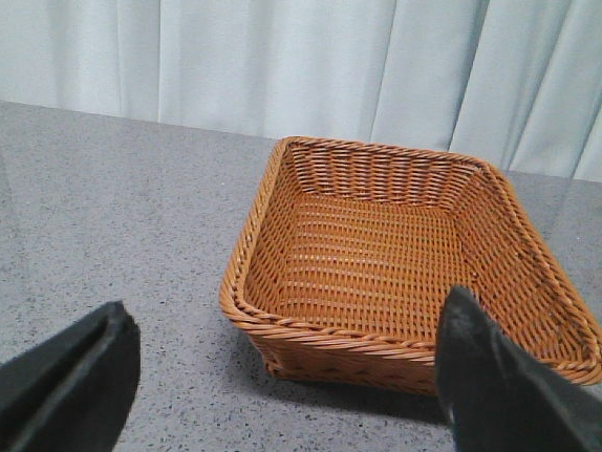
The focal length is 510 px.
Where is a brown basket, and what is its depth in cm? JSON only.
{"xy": [359, 236], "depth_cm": 51.8}
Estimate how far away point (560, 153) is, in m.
0.76
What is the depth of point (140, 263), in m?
0.45
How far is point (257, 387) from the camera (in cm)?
34.3
